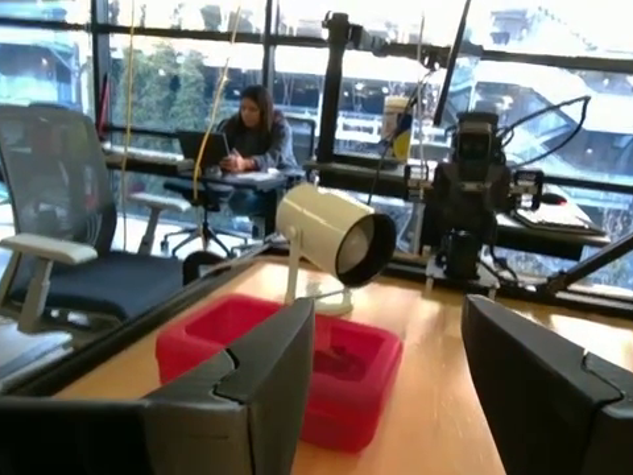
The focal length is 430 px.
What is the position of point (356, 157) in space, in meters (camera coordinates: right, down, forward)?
(0.110, -0.215, 1.152)

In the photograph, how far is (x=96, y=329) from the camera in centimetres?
139.8

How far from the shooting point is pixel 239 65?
3125mm

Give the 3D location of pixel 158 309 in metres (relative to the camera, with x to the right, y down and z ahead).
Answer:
(-0.195, 0.090, 0.542)

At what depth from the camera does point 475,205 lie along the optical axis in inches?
23.50

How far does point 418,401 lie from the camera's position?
42.0 centimetres

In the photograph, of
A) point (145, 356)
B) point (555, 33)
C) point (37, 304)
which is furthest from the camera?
point (555, 33)

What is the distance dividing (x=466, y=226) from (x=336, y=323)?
27.3 cm

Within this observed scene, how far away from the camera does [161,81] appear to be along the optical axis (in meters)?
3.293

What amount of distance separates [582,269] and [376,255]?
1.168ft

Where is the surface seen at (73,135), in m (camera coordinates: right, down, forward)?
(-0.888, -0.374, 1.608)

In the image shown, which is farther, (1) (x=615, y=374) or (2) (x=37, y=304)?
(2) (x=37, y=304)

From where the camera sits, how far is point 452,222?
616 mm

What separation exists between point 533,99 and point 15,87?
4029 mm

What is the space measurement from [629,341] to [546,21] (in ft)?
8.986

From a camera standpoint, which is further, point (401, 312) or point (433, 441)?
point (401, 312)

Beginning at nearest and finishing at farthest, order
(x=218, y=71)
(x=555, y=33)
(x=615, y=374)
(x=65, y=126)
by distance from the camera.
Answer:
(x=615, y=374), (x=65, y=126), (x=555, y=33), (x=218, y=71)

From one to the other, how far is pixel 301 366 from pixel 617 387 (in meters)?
0.055

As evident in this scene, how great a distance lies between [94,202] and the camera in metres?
1.684

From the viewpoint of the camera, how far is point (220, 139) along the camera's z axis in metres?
2.087

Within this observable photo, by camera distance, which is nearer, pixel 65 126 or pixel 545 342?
pixel 545 342

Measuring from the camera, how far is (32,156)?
143.3 centimetres

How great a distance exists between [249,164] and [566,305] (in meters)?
1.848
